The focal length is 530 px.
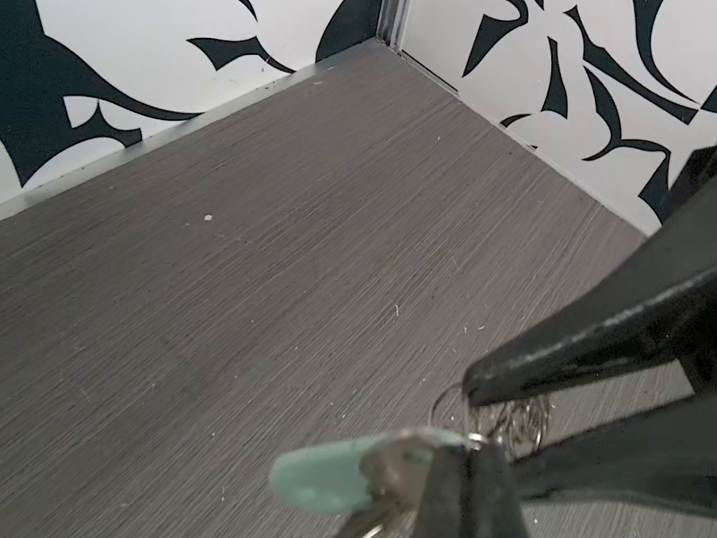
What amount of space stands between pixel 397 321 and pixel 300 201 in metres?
0.172

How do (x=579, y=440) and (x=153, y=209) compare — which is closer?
(x=579, y=440)

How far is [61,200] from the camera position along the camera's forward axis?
571 mm

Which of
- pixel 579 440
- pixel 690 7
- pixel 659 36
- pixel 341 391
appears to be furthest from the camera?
pixel 659 36

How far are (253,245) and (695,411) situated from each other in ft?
1.662

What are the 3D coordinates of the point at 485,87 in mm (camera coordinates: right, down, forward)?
(205, -272, 803)

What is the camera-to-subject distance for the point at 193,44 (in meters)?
0.618

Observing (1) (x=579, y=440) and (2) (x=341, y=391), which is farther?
(2) (x=341, y=391)

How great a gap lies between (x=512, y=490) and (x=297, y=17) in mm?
720

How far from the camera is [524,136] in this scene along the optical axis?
31.45 inches

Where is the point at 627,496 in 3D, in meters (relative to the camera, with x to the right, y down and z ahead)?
(0.062, 0.048, 0.121)

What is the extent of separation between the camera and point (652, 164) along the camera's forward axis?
675mm

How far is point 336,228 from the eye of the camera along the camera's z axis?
0.600m

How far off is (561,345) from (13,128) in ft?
1.882

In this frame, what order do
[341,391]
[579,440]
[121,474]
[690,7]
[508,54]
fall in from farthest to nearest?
[508,54], [690,7], [341,391], [121,474], [579,440]

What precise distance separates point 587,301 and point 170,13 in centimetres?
58.0

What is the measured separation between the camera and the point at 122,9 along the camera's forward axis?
0.535 meters

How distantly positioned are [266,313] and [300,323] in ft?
0.104

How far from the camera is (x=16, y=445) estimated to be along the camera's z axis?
454mm

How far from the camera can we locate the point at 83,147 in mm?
608

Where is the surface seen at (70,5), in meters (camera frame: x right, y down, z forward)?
(-0.250, -0.222, 0.501)

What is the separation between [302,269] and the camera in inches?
22.23
